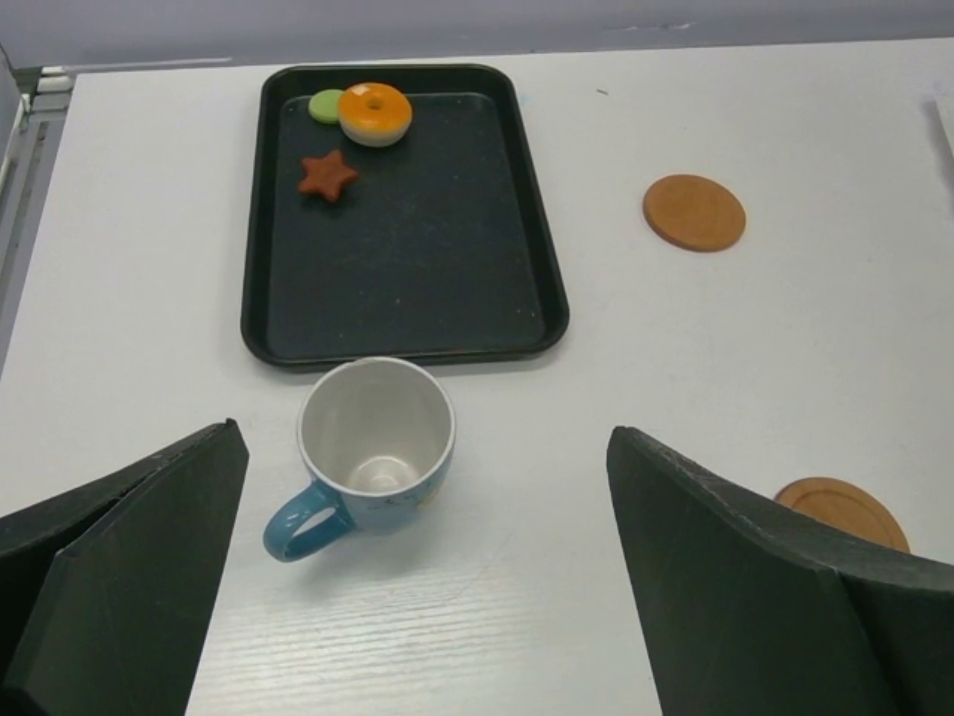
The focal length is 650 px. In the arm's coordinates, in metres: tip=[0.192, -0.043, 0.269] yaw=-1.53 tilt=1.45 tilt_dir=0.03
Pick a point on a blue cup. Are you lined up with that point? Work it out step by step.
Blue cup: pixel (376, 413)
Where the gripper would land if lowered straight down: (422, 637)
Gap right in the picture ≈ -0.031 m
Gap up in the picture ≈ 0.115 m
Picture right, in the arm's axes = (cos(yaw), sin(yaw)) = (cos(-1.53), sin(-1.53)) = (0.041, -0.999)
Picture up, in the arm's axes = (-sin(yaw), cos(yaw)) = (0.999, 0.041)
Move = gap right × picture right + gap up × picture up = -0.031 × (0.041, -0.999) + 0.115 × (0.999, 0.041) = (0.114, 0.036) m
Goal = tip + move = (0.192, -0.043) + (0.114, 0.036) = (0.306, -0.007) m
Length of the move = √(0.114² + 0.036²) = 0.120 m
Lined up (within 0.02 m)? 0.120 ≥ 0.02, so no
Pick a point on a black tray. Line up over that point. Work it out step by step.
Black tray: pixel (406, 272)
Where the gripper would land if lowered straight down: (422, 637)
Gap right in the picture ≈ -0.022 m
Gap up in the picture ≈ 0.274 m
Picture right, in the arm's axes = (cos(yaw), sin(yaw)) = (cos(-1.53), sin(-1.53)) = (0.041, -0.999)
Picture up, in the arm's axes = (-sin(yaw), cos(yaw)) = (0.999, 0.041)
Move = gap right × picture right + gap up × picture up = -0.022 × (0.041, -0.999) + 0.274 × (0.999, 0.041) = (0.273, 0.033) m
Goal = tip + move = (0.192, -0.043) + (0.273, 0.033) = (0.465, -0.010) m
Length of the move = √(0.273² + 0.033²) = 0.275 m
Lined up already (within 0.02 m)? 0.275 ≥ 0.02, so no
